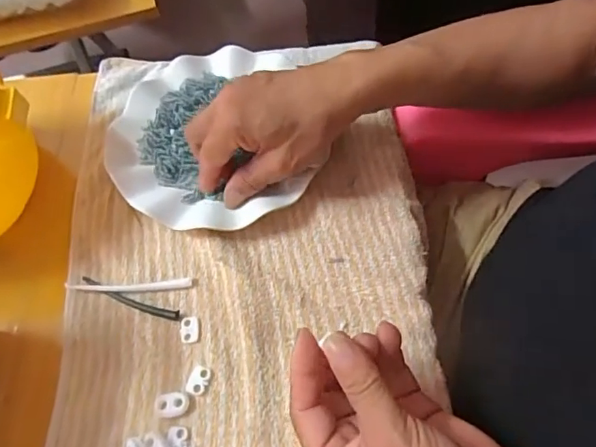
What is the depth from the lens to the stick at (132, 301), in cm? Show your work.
Edge pixels: (82, 281), (182, 318)
Actual span parallel to the image plane ~ 7.8 cm
Span in pixels = sqrt((182 - 82)**2 + (318 - 281)**2) = 107 px
Focal length ~ 510 px
Distance = focal length * actual span / span in pixels = 510 * 7.8 / 107 = 37.2 cm
